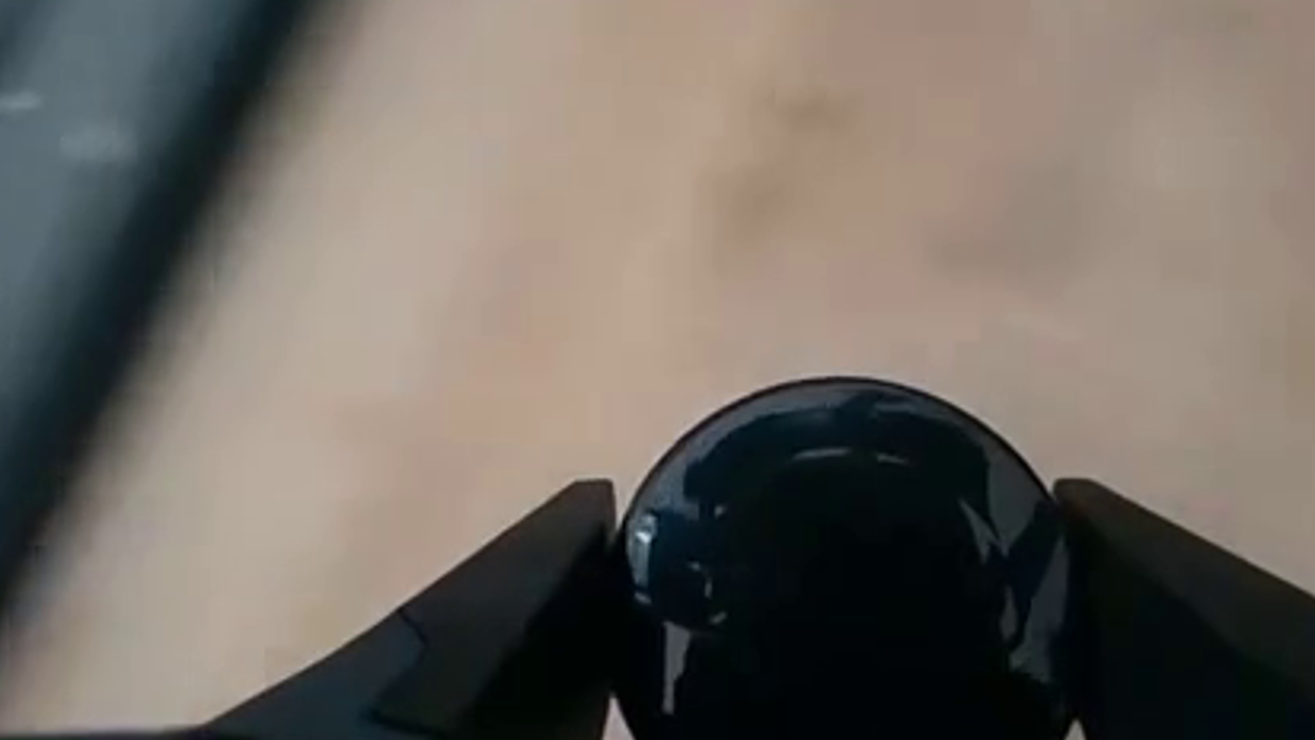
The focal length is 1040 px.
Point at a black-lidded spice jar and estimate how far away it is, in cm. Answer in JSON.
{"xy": [844, 617], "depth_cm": 8.9}
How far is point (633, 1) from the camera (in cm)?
25.0
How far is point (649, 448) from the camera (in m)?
0.227
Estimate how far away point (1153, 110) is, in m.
0.225
